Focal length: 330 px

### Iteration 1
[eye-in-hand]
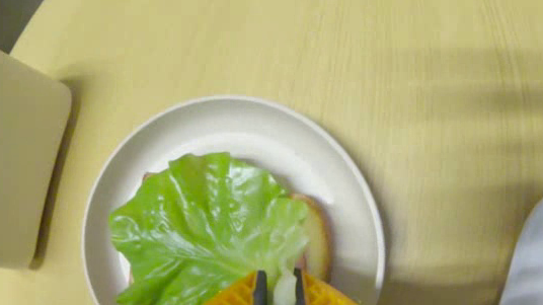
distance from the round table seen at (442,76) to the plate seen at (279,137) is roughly 123 mm

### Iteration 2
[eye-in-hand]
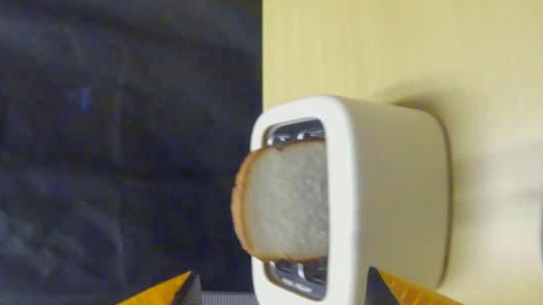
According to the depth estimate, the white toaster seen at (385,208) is 220 mm from the camera.
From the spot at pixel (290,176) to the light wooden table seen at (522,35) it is 271 mm.
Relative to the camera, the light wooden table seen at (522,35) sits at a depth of 233 mm.

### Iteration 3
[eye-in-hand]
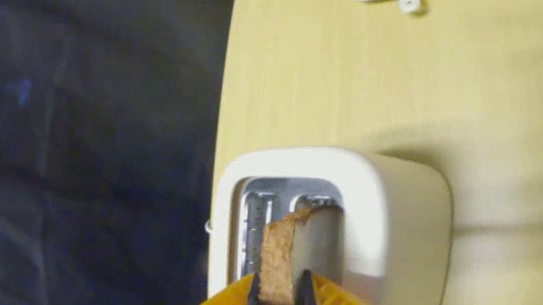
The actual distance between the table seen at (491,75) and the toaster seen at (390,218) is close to 212 mm.
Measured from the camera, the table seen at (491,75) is 244 mm away.
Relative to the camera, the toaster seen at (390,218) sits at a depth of 138 mm.

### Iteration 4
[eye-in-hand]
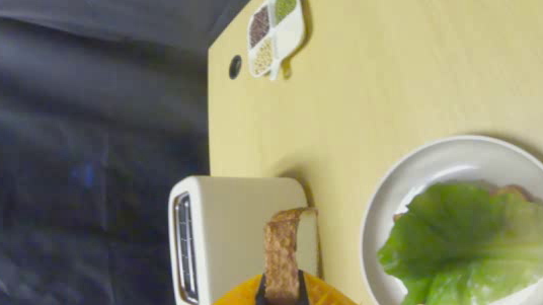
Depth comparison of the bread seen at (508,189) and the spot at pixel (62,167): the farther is the spot at pixel (62,167).
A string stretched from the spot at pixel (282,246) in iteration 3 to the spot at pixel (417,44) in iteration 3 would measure 276 mm.

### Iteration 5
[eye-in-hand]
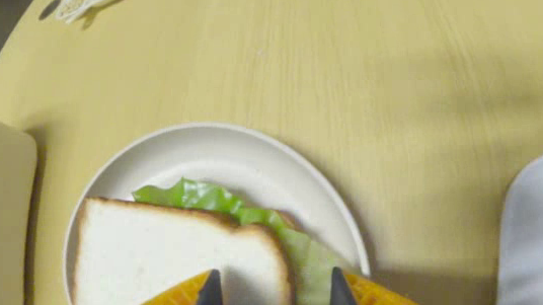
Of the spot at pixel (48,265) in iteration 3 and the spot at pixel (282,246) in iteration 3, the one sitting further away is the spot at pixel (48,265) in iteration 3.
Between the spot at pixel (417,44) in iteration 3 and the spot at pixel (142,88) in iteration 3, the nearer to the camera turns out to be the spot at pixel (417,44) in iteration 3.
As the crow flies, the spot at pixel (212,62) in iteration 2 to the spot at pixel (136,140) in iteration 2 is 249 mm.
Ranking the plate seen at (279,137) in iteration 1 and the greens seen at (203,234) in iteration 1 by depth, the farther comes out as the plate.
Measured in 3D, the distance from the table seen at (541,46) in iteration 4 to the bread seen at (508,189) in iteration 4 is 149 mm.
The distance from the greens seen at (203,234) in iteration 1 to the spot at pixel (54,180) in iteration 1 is 215 mm.
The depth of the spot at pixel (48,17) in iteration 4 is 655 mm.
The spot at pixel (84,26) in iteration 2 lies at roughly 551 mm from the camera.
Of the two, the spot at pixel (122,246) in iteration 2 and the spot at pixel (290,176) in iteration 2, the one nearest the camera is the spot at pixel (290,176) in iteration 2.
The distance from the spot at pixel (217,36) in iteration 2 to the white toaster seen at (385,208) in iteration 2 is 595 mm.
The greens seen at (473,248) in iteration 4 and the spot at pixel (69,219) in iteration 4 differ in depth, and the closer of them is the greens seen at (473,248) in iteration 4.
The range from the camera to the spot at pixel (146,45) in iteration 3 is 558 mm.
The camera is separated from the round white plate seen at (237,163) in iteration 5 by 210 mm.
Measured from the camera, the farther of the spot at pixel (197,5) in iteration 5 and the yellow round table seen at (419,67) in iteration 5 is the spot at pixel (197,5) in iteration 5.
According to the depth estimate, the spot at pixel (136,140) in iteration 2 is 655 mm from the camera.
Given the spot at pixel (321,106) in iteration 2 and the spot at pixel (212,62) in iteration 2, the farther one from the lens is the spot at pixel (212,62) in iteration 2.
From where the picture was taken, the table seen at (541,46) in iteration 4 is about 204 mm away.
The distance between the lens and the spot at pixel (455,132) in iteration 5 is 188 mm.
